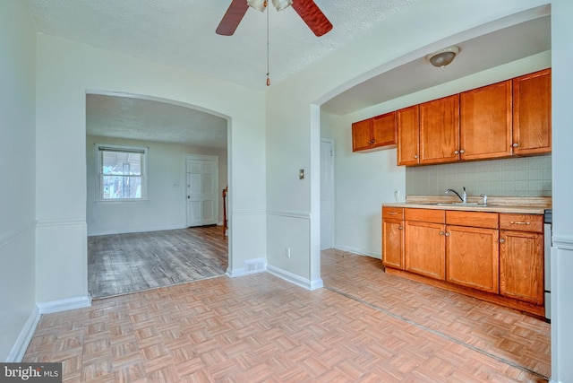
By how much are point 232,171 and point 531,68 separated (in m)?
3.38

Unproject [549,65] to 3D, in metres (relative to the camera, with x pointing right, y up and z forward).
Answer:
(2.55, 1.22, 2.54)

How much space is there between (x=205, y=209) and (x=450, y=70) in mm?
6864

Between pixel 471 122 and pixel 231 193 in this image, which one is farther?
pixel 231 193

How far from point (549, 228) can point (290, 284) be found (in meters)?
2.41

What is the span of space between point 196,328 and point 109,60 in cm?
267

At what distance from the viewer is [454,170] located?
10.6 ft

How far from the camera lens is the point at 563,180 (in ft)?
4.38

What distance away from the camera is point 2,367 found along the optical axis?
1402 mm

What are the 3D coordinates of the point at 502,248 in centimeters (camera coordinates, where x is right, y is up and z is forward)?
(196, -52, 238)

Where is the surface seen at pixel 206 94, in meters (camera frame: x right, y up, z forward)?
(-0.98, 1.18, 3.21)

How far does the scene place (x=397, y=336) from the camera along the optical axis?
1.92 m

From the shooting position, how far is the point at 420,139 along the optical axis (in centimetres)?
323

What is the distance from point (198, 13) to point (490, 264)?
11.0 ft

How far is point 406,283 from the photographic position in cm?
302

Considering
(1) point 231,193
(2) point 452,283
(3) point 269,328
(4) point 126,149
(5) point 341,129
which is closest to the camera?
(3) point 269,328

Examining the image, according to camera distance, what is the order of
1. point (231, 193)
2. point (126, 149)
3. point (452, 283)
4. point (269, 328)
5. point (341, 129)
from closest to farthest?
point (269, 328), point (452, 283), point (231, 193), point (341, 129), point (126, 149)

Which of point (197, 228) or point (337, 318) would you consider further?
point (197, 228)

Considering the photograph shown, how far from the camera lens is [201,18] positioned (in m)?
2.11

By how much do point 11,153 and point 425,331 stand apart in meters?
3.09

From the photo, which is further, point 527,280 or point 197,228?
point 197,228

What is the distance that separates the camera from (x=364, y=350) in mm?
1760

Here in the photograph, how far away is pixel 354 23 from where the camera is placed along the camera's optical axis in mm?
2215
